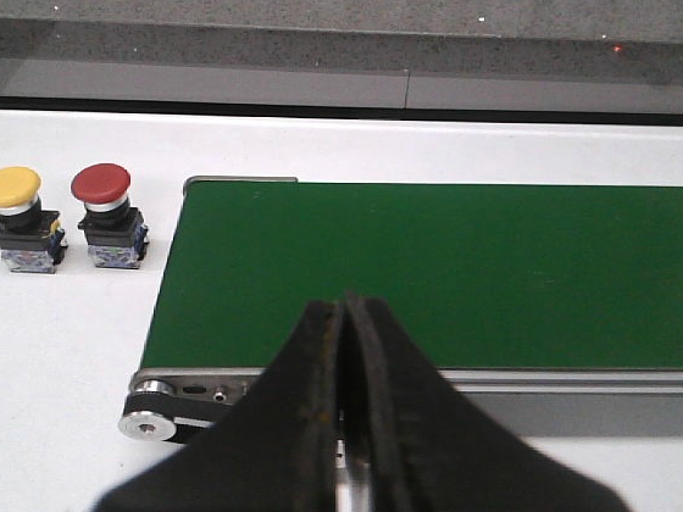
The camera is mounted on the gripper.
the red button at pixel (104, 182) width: 3.7 centimetres
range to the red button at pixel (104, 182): 40.6 centimetres
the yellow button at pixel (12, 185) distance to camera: 40.0 centimetres
